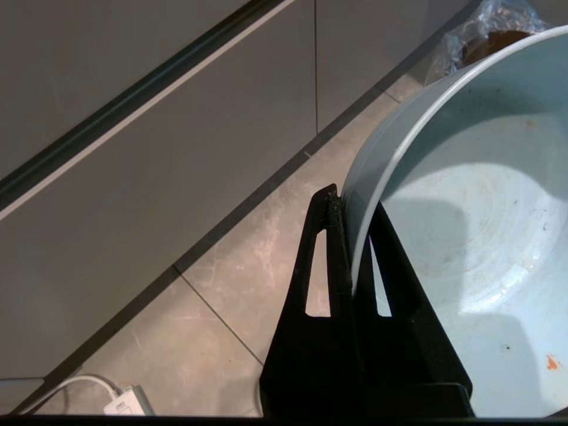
In camera coordinates, the surface at 419,63 has a depth of 89.6 centimetres.
In camera coordinates, the surface at 17,199 has a depth of 36.3 centimetres.
In camera coordinates, the surface at 161,60 has a depth of 37.4 centimetres.
In camera coordinates, the surface at 67,156 has a depth of 37.5 centimetres.
In camera coordinates, the surface at 212,55 has a depth of 41.9 centimetres.
In camera coordinates, the surface at 220,347 has a depth of 70.6 centimetres.
